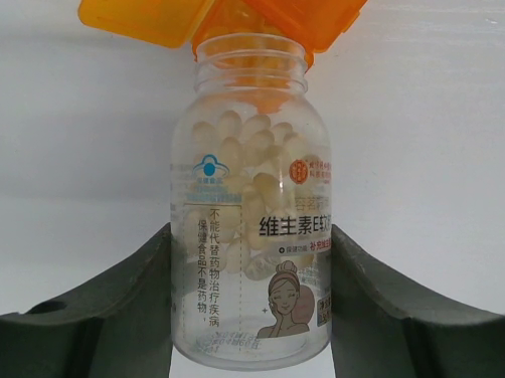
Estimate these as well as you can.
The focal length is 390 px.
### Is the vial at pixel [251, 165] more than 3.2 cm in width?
yep

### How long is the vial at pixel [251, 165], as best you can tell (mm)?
It's about 93 mm long.

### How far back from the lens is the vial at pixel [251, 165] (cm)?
It's 10.6 cm away.

